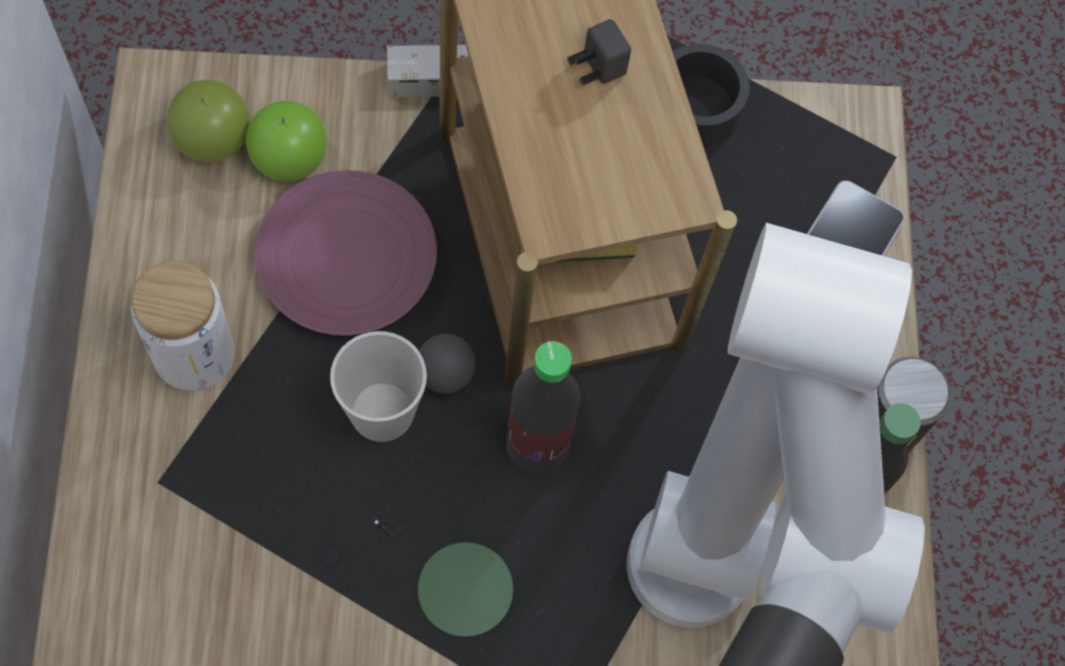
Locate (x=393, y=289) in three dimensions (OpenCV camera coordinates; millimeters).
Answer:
(-137, -43, 1598)

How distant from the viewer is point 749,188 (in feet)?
5.471

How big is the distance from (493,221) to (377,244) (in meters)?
0.187

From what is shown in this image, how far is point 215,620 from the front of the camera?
147.7 centimetres

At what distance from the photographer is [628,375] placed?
62.42 inches

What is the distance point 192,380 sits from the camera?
1526 mm

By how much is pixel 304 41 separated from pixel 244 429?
1106mm

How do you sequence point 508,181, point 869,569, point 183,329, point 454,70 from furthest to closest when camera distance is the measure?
point 454,70 > point 183,329 > point 508,181 > point 869,569

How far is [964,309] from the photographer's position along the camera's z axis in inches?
94.36

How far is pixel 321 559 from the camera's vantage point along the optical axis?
4.923ft

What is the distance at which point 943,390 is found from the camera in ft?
4.808

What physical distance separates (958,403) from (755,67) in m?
0.610

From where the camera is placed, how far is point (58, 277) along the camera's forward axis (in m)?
1.743

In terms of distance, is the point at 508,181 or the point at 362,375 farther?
the point at 362,375

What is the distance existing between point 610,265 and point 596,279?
18mm

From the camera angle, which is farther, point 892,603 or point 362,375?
point 362,375

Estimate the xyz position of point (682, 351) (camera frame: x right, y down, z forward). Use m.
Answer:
(0.147, 0.018, 1.595)
